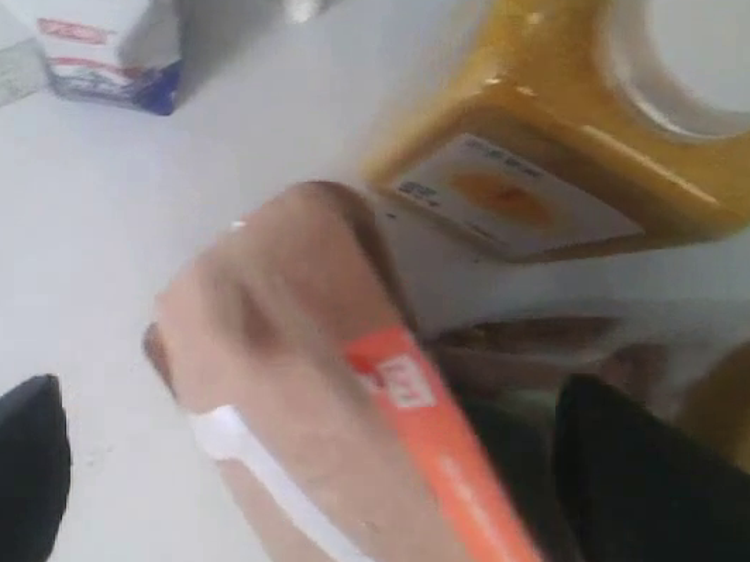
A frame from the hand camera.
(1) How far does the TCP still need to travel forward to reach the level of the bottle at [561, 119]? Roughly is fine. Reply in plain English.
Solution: Depth-wise, along the approach, the bottle at [561, 119] lies in front of the fingers by 7 centimeters.
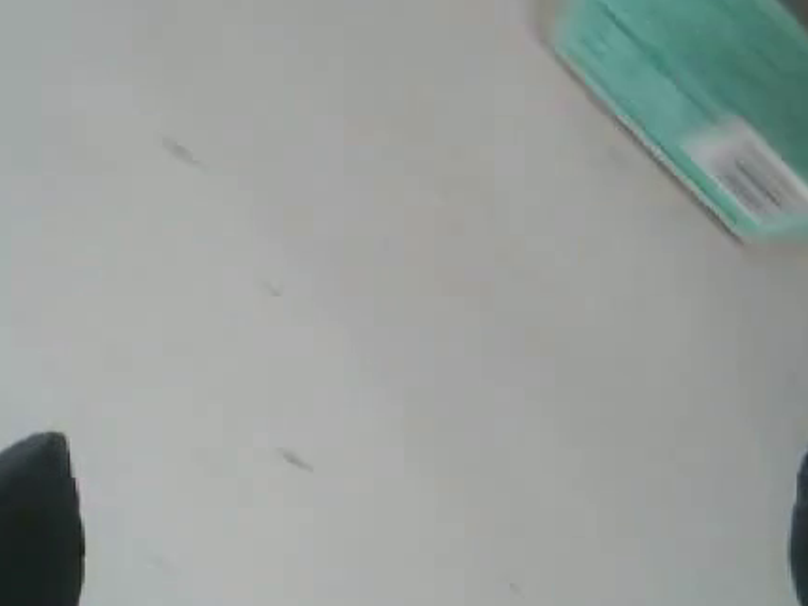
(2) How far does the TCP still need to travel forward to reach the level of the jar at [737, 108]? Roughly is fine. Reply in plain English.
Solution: Depth-wise, along the approach, the jar at [737, 108] lies in front of the fingers by 7 centimeters.
